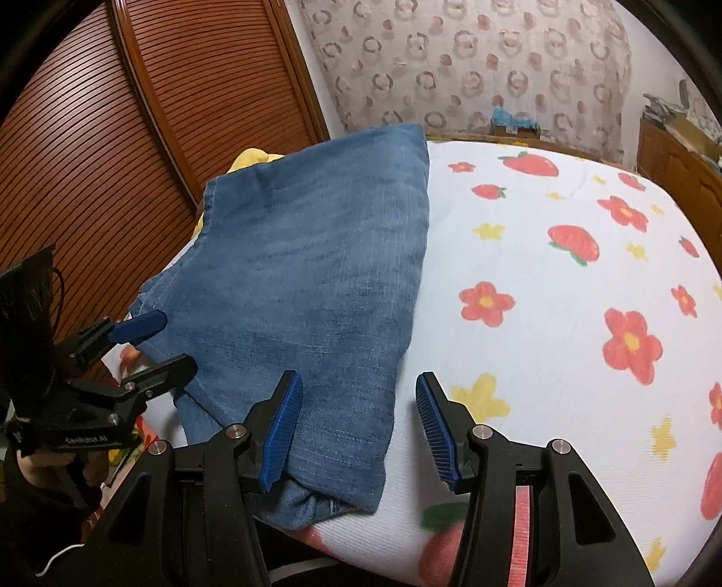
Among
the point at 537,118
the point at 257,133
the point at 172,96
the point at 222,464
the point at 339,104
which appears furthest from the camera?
the point at 339,104

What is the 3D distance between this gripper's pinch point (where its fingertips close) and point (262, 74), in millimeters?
1277

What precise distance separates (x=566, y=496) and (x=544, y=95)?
208.7 centimetres

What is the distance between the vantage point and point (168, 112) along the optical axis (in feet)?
1.908

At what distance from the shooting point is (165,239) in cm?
72.4

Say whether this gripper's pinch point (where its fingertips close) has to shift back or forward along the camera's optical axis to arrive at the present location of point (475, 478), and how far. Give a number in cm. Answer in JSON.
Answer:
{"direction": "back", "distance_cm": 6.9}

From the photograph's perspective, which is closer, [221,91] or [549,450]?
[549,450]

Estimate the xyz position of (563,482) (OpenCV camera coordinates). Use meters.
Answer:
(0.052, 0.044, 0.049)

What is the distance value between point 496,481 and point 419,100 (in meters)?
2.113

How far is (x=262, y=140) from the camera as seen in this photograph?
94.8 cm

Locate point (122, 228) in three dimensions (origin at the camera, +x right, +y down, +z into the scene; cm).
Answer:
(-67.4, -22.3, 58.3)

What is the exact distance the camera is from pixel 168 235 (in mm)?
734

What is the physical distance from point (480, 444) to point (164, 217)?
955 mm

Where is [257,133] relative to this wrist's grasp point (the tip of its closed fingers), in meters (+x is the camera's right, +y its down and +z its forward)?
(-0.398, -0.712, 0.788)

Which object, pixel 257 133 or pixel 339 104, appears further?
pixel 339 104

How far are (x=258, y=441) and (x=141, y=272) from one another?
87.0 centimetres

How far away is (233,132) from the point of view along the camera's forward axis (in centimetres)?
82.3

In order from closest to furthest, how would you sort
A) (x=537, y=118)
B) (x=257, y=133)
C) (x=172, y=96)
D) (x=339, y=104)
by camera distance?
(x=172, y=96) < (x=257, y=133) < (x=537, y=118) < (x=339, y=104)

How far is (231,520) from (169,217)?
3.087ft

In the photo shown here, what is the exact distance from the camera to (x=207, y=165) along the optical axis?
2.527ft

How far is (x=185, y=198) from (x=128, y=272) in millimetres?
301

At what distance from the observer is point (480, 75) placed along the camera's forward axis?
4.112 feet

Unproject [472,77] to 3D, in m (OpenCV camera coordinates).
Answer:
(0.724, -1.469, 1.289)

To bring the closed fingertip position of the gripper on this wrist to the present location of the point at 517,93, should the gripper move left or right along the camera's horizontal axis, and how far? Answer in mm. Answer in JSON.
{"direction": "right", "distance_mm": 1001}

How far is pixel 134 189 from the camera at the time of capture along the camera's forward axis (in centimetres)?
58.8

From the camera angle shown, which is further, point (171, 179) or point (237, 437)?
point (171, 179)

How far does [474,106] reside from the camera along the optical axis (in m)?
1.425
